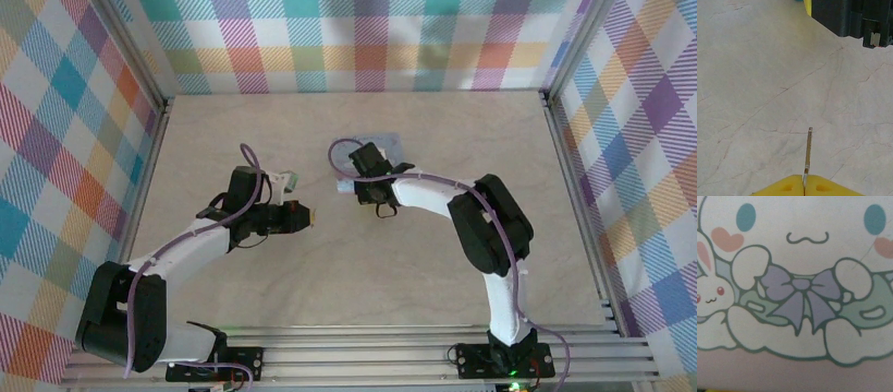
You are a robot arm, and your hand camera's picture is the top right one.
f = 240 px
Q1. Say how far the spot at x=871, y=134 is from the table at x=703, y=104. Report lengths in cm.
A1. 20 centimeters.

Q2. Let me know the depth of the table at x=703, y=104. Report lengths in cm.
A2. 17 centimeters.

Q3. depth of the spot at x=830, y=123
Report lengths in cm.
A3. 24 centimeters.

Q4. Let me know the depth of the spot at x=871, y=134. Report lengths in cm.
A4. 28 centimeters.

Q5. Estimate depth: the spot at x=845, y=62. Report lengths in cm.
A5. 27 centimeters.

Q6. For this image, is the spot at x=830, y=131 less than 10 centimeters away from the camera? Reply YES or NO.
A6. NO.

